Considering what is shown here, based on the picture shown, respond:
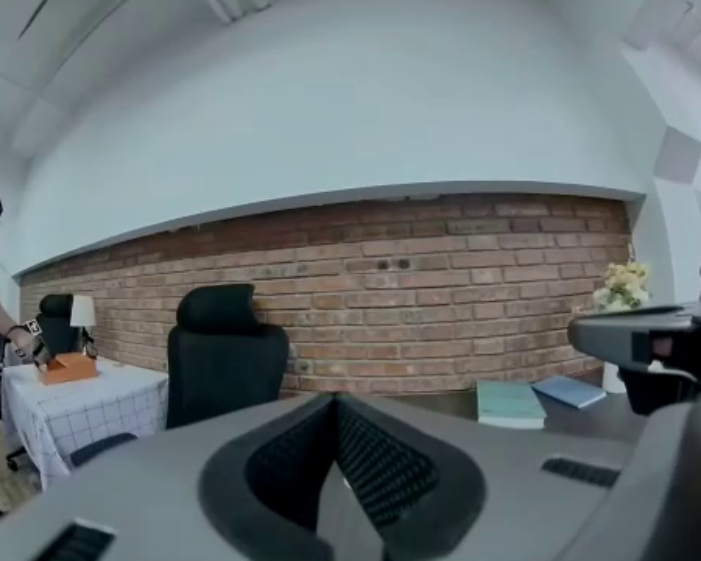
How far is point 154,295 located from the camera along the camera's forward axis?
2.938ft

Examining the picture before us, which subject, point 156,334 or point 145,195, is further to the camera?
point 156,334

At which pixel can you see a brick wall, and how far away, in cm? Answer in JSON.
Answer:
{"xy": [454, 290], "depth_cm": 75.9}

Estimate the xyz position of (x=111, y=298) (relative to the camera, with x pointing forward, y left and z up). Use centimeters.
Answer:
(93.9, 133.3, -10.1)

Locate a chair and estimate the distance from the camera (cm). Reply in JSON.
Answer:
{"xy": [226, 352], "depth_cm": 70.6}

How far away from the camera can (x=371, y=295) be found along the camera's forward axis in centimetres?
78.8

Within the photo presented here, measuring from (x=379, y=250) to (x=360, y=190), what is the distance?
20.9 cm

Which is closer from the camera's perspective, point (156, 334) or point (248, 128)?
point (248, 128)

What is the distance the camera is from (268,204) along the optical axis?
0.750 metres

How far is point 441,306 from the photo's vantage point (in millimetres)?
758

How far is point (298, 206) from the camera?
2.565 ft

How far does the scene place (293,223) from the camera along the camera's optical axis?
0.839 metres

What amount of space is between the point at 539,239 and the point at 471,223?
0.275m

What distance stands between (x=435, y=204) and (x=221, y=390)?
3.161 ft

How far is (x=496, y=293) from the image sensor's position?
74.1 cm

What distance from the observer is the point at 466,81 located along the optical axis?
0.669 metres

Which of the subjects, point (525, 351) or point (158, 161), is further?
point (158, 161)

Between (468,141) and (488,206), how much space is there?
24.1cm

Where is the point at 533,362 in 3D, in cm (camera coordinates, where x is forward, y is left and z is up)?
(70.0, -64.8, -28.4)
